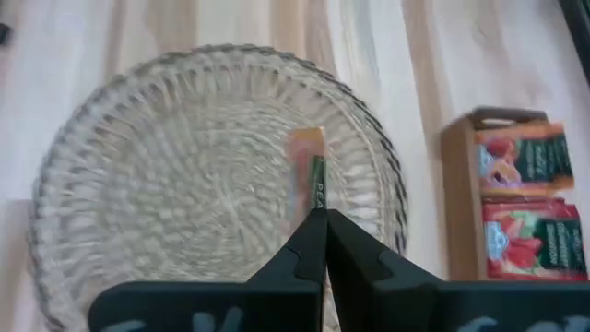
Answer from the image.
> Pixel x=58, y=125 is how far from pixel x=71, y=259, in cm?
about 14.1cm
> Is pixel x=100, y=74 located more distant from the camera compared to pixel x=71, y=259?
yes
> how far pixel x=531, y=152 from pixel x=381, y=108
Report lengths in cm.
about 14.9cm
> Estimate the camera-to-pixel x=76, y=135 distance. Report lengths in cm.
about 30.8cm
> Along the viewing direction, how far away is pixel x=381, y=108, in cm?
about 34.4cm
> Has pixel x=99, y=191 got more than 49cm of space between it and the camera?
no
